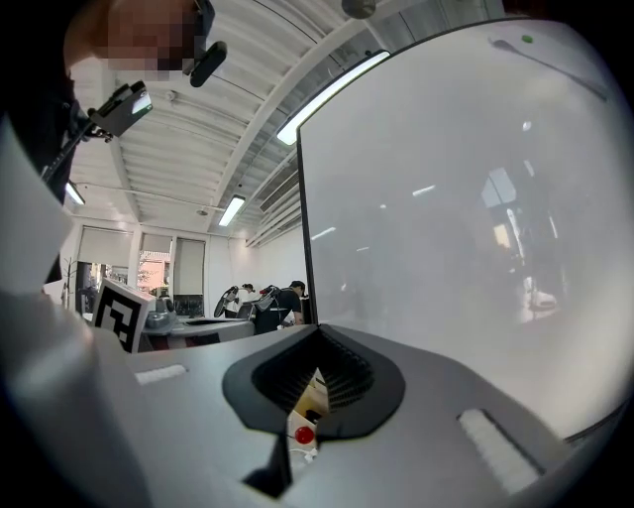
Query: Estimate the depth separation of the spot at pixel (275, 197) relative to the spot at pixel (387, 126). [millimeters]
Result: 2153 millimetres
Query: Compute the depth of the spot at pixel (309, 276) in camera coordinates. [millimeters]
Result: 329 millimetres
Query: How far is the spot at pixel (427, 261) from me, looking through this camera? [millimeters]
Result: 183 millimetres
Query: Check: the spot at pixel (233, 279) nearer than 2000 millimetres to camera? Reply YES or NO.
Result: NO
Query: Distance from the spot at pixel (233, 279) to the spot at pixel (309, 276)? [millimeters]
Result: 4188 millimetres
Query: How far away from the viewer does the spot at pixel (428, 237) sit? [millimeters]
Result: 183 millimetres
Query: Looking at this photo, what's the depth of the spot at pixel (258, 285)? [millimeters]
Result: 4109 millimetres
